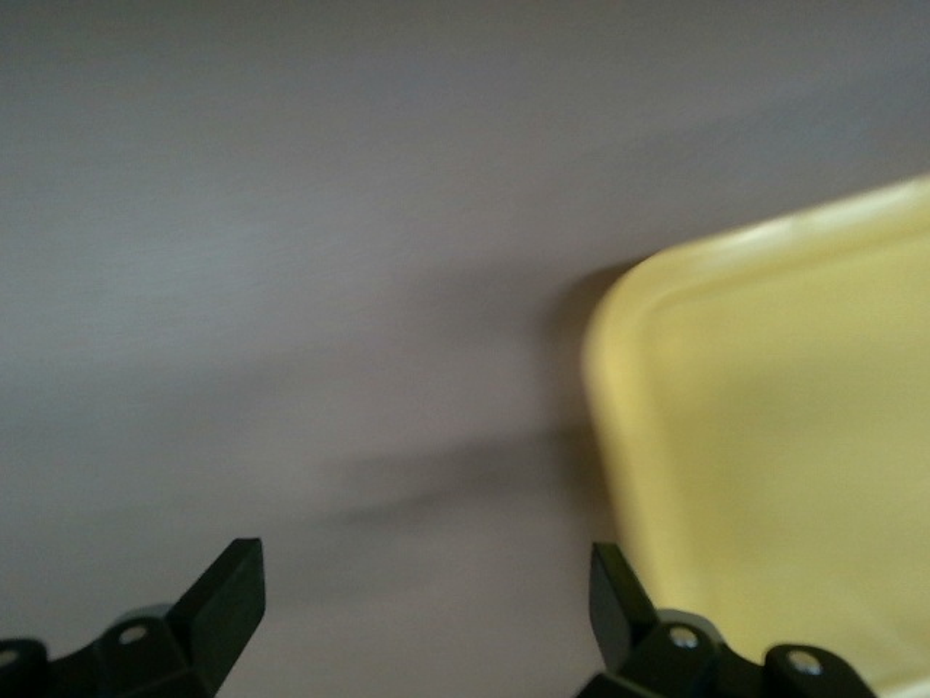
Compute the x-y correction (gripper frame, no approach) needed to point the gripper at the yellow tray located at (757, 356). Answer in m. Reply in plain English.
The in-plane displacement from the gripper axis to the yellow tray located at (757, 356) amounts to 0.13 metres right and 0.05 metres up.
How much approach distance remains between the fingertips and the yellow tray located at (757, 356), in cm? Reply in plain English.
To be level with the yellow tray located at (757, 356), the gripper must still advance 7 centimetres.
